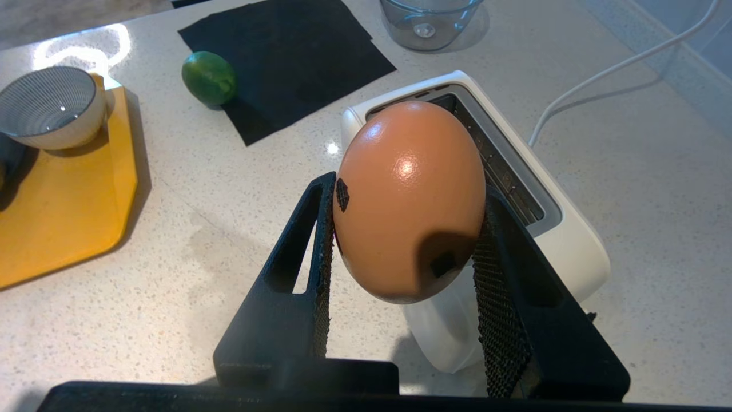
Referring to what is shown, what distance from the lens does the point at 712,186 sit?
0.46 metres

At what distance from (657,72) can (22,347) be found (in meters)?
0.87

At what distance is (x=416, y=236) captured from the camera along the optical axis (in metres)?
0.08

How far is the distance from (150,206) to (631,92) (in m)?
0.67

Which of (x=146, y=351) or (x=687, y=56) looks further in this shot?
(x=687, y=56)

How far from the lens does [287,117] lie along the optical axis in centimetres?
50.7

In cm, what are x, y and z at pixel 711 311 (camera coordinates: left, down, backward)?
(-36.2, 11.0, -38.6)

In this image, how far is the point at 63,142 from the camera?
1.440 feet

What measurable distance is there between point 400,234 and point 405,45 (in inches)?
21.49

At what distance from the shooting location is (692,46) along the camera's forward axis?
504 mm

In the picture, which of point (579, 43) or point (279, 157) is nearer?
point (279, 157)

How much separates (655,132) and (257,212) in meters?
0.54

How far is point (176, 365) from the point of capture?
357mm

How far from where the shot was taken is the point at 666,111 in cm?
51.5

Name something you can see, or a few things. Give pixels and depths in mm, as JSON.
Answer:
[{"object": "pinkish-orange egg", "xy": [409, 200], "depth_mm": 79}]

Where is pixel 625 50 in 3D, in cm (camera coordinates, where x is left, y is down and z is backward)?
(-40.3, -24.4, -57.2)

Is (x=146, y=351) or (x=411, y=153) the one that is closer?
(x=411, y=153)

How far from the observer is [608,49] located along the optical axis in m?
0.57
